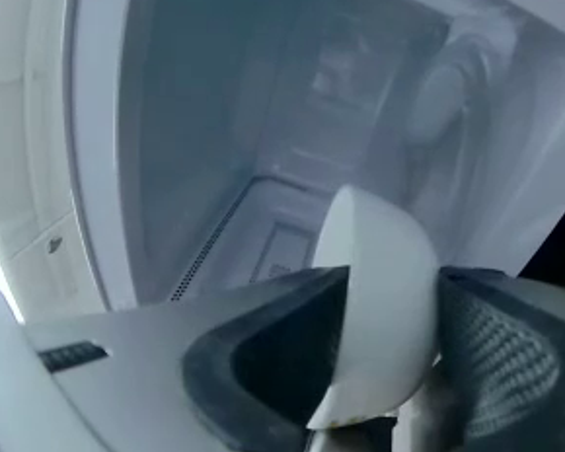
Operator: Tell me the distance from the viewpoint to the bowl at pixel (382, 283). [meters] Roughly is fine. Reply in plain English.
Robot: It's about 0.11 metres away.
Operator: How much further from the camera does the point at (283, 135) appear to be than the point at (419, 332) in meters? Roughly is fine. Reply in plain English.
Robot: Depth difference is 0.30 metres.
Operator: For my depth test, please say which of the point at (528, 131) and the point at (316, 205) is the farther object. Reply in plain English.
Robot: the point at (316, 205)
Operator: Which is closer to where the photo was taken from, the point at (172, 63) or the point at (271, 164)? Reply in plain English.
Robot: the point at (172, 63)
Operator: How far is the point at (172, 63) to the point at (369, 28) in meters? Roughly is fine. Reply in plain English.
Robot: It comes to 0.25 metres.
Operator: Say how far the bowl at pixel (382, 283) is from the point at (528, 131). [meters] Roughly is fine. Reply in plain English.
Robot: 0.09 metres
